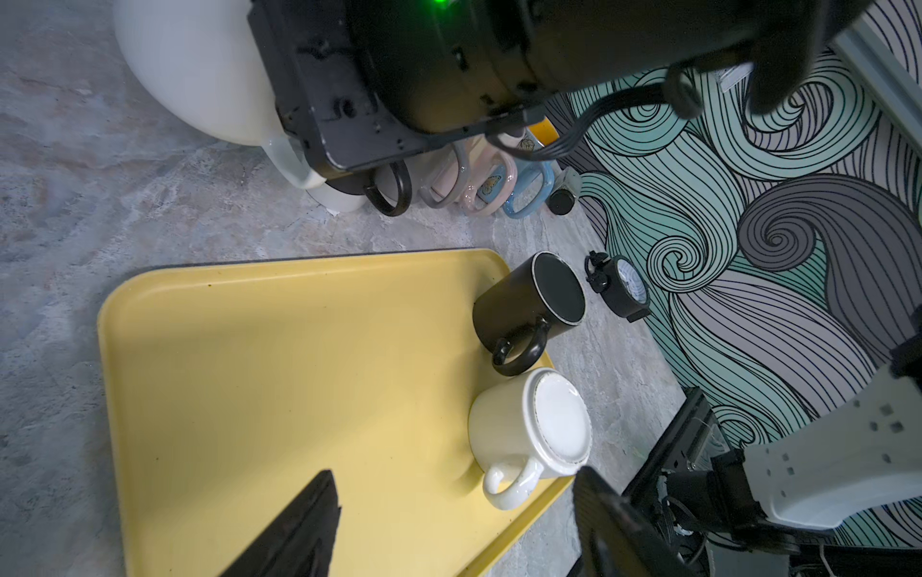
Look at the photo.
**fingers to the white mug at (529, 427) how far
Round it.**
18 cm

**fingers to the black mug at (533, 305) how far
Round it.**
23 cm

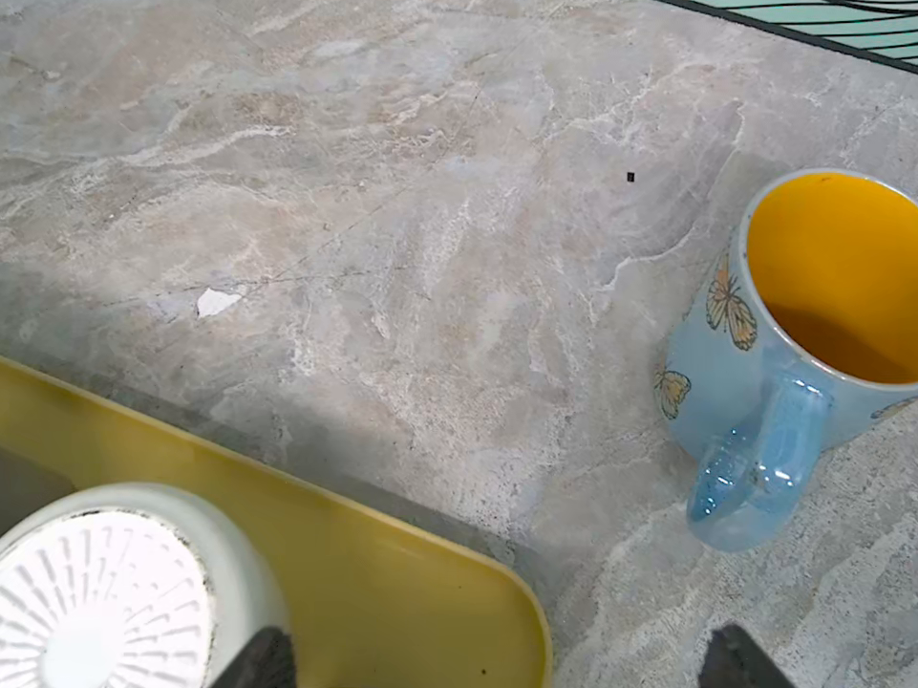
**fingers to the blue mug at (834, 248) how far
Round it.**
24 cm

